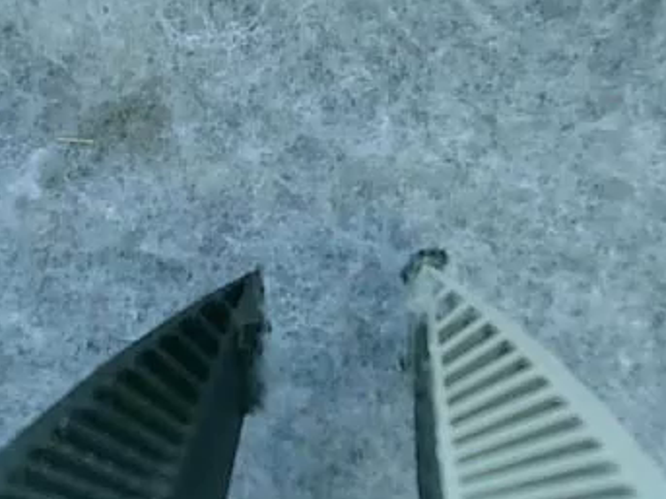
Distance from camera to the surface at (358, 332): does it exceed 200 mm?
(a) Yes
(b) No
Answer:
(b) No
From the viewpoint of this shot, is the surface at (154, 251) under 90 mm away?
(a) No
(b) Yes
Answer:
(a) No
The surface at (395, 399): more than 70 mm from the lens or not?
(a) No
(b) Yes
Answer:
(b) Yes
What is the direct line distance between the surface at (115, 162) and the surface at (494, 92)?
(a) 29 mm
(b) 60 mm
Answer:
(b) 60 mm
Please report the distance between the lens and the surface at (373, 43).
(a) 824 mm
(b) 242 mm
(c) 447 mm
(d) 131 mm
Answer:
(d) 131 mm
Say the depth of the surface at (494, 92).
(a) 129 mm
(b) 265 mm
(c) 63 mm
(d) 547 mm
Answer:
(a) 129 mm
